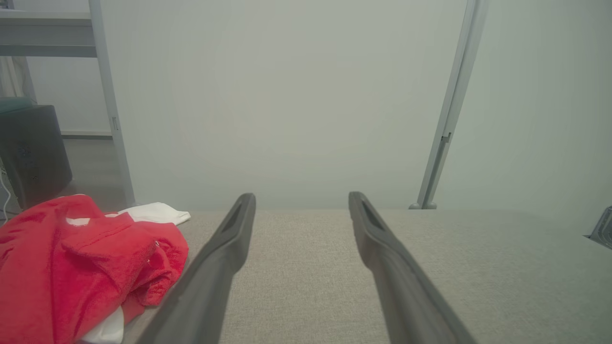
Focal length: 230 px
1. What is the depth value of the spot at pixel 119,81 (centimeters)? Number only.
57.6
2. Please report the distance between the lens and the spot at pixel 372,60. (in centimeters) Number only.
64.2
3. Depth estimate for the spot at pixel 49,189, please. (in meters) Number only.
1.143
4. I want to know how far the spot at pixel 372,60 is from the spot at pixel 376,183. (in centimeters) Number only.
36.9
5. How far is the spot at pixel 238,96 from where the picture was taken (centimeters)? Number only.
62.9
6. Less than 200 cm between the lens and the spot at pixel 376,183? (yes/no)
Yes.
